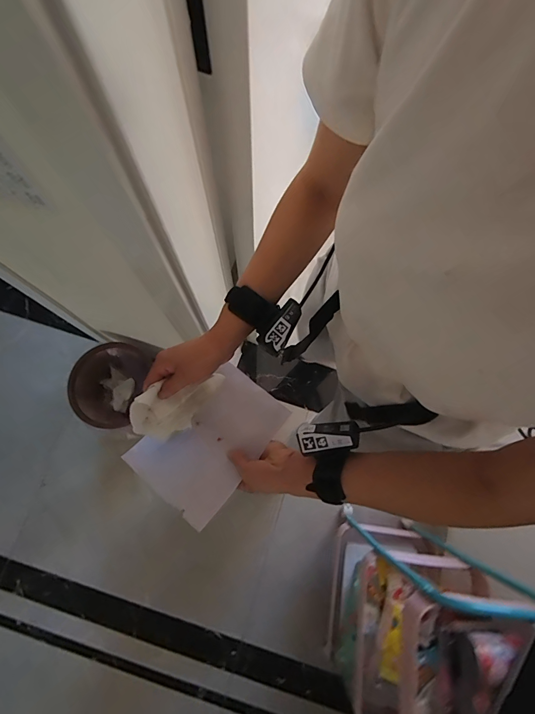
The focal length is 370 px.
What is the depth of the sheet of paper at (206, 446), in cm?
52.0
